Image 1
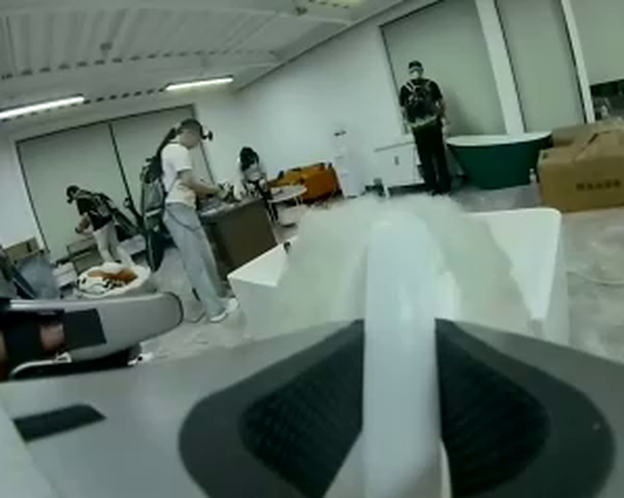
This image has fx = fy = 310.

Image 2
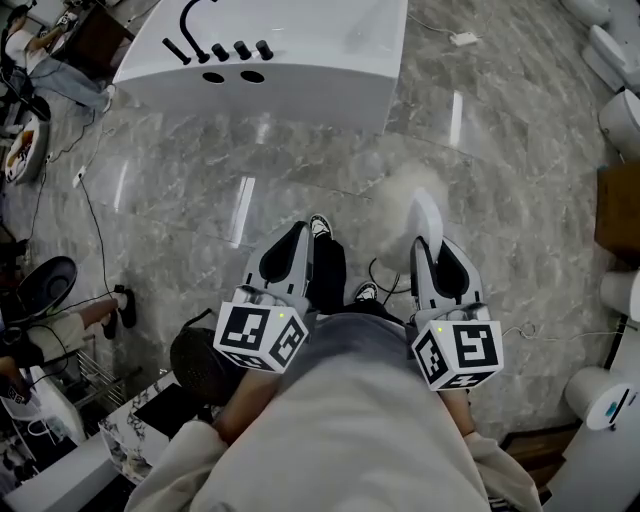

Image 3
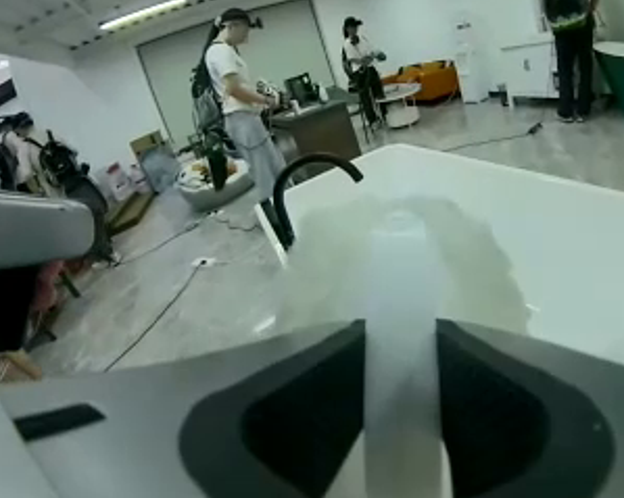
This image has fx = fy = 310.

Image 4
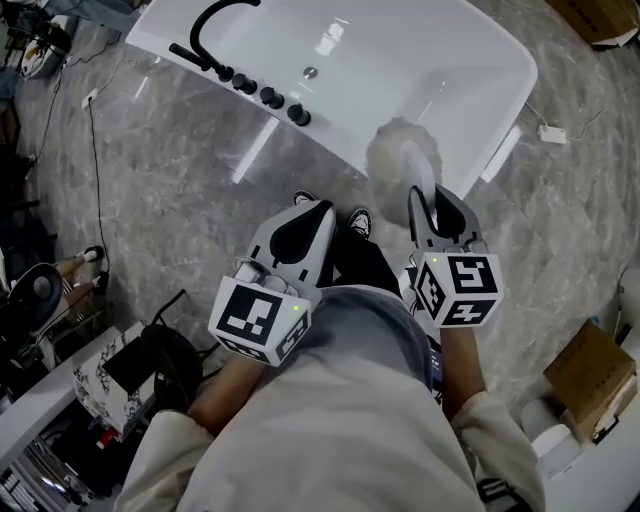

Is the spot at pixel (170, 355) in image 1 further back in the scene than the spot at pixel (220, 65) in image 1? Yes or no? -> no
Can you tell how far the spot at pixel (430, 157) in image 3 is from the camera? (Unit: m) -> approximately 1.13 m
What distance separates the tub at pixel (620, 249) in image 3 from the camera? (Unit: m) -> approximately 0.53 m
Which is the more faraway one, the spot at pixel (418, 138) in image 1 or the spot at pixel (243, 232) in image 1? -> the spot at pixel (418, 138) in image 1
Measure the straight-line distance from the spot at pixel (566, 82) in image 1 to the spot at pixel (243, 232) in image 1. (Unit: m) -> approximately 3.77 m
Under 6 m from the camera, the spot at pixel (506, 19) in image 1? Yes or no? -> yes
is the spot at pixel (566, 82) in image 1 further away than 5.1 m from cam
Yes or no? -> no
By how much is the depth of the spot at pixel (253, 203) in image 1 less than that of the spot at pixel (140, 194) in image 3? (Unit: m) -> 2.37 m
